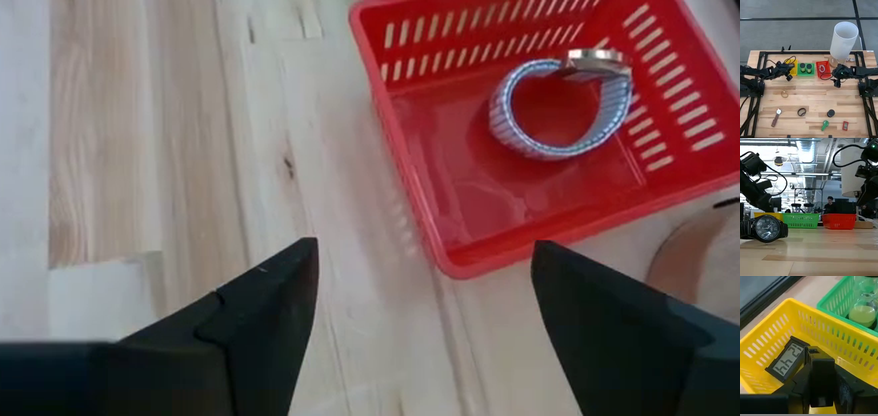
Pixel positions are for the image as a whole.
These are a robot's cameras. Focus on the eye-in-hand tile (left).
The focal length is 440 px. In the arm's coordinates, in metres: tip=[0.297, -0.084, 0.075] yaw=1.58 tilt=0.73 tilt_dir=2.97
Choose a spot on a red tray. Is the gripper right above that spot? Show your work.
Red tray: pixel (424, 33)
Spot straight below the gripper: (377, 294)
Gap right in the picture ≈ 0.014 m
Gap up in the picture ≈ 0.109 m
Picture right, in the arm's axes = (cos(yaw), sin(yaw)) = (cos(1.58), sin(1.58)) = (-0.009, 1.000)
Picture up, in the arm's axes = (-sin(yaw), cos(yaw)) = (-1.000, -0.009)
Move = gap right × picture right + gap up × picture up = 0.014 × (-0.009, 1.000) + 0.109 × (-1.000, -0.009) = (-0.109, 0.013) m
New position = tip + move = (0.297, -0.084) + (-0.109, 0.013) = (0.188, -0.071) m
Distance to move = √((-0.109)² + 0.013²) = 0.110 m
Lined up (within 0.02 m)? 0.110 ≥ 0.02, so no
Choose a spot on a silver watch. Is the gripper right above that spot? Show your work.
Silver watch: pixel (560, 110)
Spot straight below the gripper: (377, 294)
Gap right in the picture ≈ 0.097 m
Gap up in the picture ≈ 0.097 m
Picture right, in the arm's axes = (cos(yaw), sin(yaw)) = (cos(1.58), sin(1.58)) = (-0.009, 1.000)
Picture up, in the arm's axes = (-sin(yaw), cos(yaw)) = (-1.000, -0.009)
Move = gap right × picture right + gap up × picture up = 0.097 × (-0.009, 1.000) + 0.097 × (-1.000, -0.009) = (-0.098, 0.096) m
New position = tip + move = (0.297, -0.084) + (-0.098, 0.096) = (0.199, 0.012) m
Distance to move = √((-0.098)² + 0.096²) = 0.137 m
Lined up (within 0.02 m)? 0.137 ≥ 0.02, so no
